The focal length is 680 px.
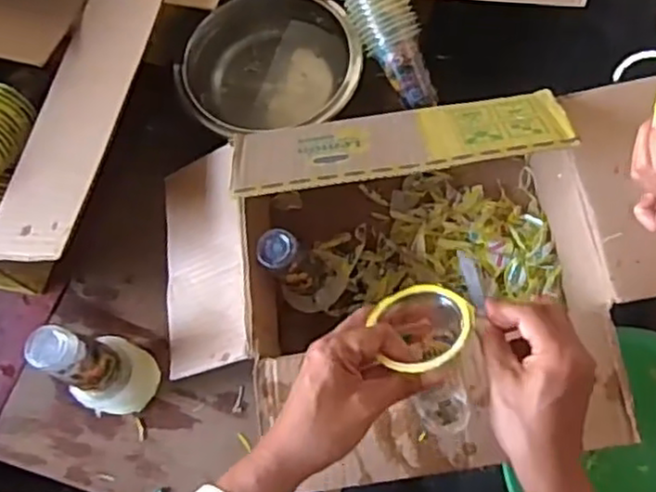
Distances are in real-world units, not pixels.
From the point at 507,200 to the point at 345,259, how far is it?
0.668ft

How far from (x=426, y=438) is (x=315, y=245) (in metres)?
0.28

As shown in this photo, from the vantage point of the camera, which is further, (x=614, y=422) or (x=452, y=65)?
(x=452, y=65)

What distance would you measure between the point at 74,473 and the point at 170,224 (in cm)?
28.6

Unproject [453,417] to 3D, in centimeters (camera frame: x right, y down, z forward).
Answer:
(10.0, 13.6, 53.2)

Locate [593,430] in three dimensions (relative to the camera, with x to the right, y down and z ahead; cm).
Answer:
(23.5, 16.3, 58.3)

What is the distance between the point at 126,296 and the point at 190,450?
0.643ft

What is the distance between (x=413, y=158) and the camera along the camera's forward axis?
0.63 m

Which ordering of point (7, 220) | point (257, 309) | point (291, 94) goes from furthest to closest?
point (291, 94) → point (7, 220) → point (257, 309)

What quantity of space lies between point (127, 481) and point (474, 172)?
0.52 meters

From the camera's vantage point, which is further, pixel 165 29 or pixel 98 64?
pixel 165 29

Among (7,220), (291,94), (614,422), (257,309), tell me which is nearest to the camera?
(614,422)

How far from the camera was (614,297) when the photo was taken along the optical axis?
61.7 centimetres

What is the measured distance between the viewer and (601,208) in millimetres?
641

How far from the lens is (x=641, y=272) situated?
62.0cm

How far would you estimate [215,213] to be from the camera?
705mm

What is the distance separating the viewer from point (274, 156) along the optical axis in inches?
26.32

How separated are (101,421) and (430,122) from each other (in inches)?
19.03

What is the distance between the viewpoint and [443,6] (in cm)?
88.0

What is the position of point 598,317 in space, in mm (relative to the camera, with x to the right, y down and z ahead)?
(257, 68, 624)

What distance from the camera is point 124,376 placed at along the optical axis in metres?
0.72

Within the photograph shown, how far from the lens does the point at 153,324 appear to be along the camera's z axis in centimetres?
79.1

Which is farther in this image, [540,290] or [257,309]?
[540,290]
